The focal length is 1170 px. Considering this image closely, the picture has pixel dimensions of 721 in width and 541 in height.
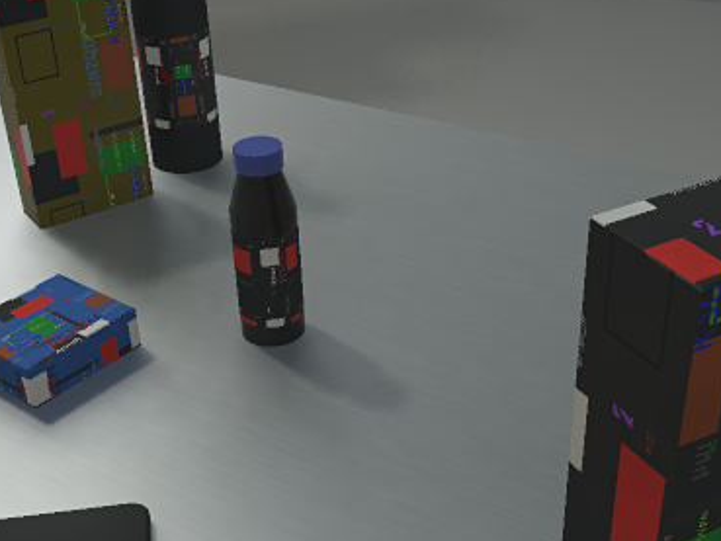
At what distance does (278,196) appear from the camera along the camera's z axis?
0.709 meters

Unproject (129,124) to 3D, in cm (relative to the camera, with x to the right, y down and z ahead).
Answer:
(-17.9, -11.3, 91.3)

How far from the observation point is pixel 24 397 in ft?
2.315

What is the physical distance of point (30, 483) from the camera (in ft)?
2.109

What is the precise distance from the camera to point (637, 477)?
47.8 centimetres

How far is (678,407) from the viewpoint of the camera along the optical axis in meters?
0.442

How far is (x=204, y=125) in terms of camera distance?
0.971 m

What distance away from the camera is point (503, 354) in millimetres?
738

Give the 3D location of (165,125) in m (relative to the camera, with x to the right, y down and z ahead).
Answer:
(-0.160, -0.118, 0.964)

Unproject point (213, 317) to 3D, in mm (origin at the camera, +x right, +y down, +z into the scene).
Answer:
(-99, 32, 787)

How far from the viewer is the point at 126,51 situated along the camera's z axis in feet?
2.912

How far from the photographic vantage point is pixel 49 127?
2.873 feet
